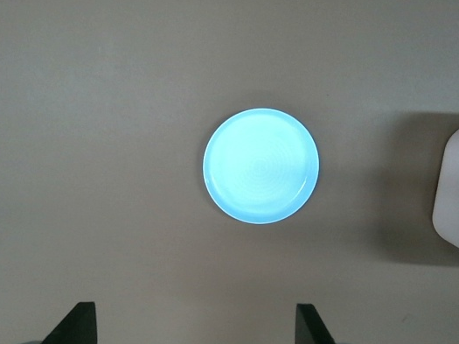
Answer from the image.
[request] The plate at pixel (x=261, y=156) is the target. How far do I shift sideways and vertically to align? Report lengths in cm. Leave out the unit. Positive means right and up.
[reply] (8.3, 9.0)
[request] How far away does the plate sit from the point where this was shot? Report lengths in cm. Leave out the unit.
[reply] 55.3
